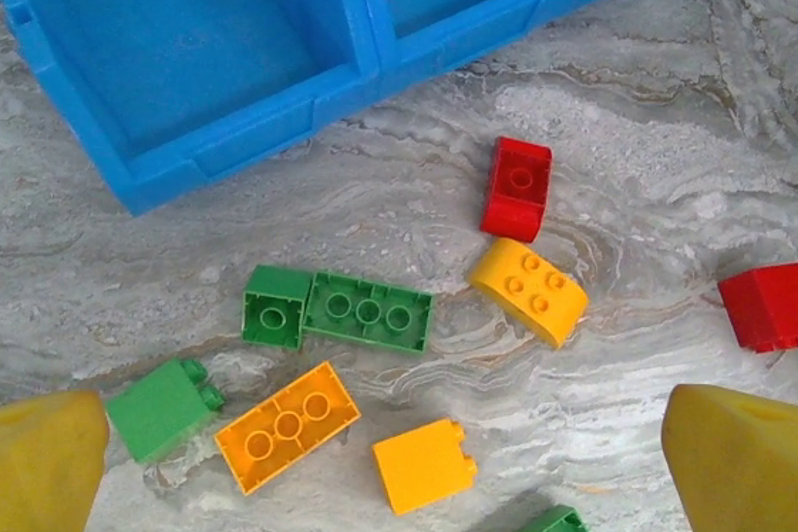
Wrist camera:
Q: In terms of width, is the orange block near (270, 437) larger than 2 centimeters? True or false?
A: true
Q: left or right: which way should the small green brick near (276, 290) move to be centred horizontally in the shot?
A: right
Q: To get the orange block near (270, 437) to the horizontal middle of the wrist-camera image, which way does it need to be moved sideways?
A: right
